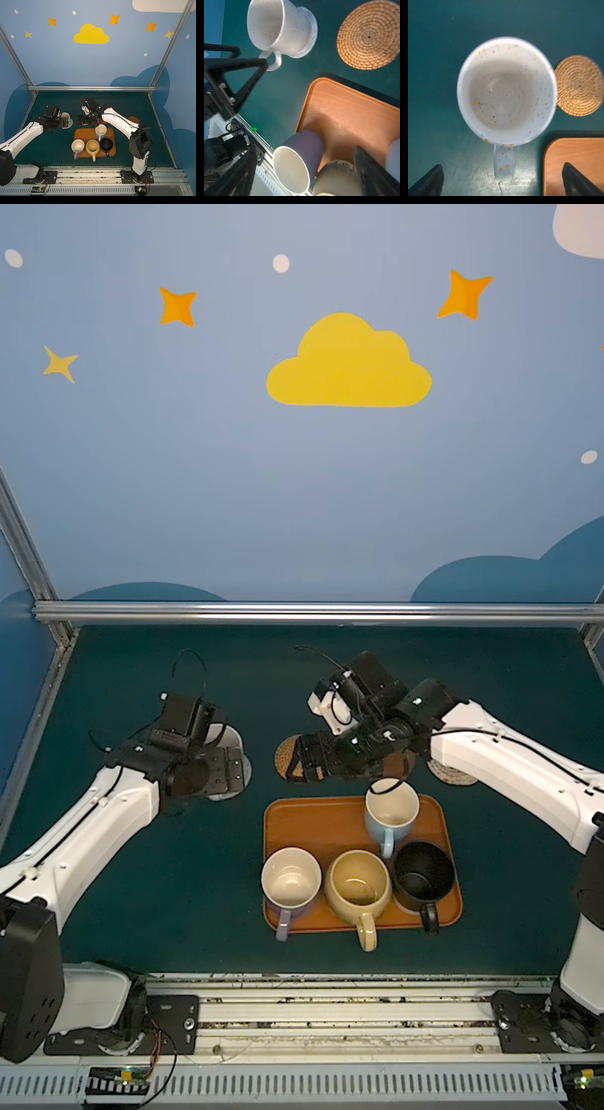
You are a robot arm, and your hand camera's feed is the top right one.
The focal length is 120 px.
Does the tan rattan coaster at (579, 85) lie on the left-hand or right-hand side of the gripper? right
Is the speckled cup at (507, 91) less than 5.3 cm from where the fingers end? no
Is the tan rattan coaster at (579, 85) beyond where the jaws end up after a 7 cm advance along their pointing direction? yes
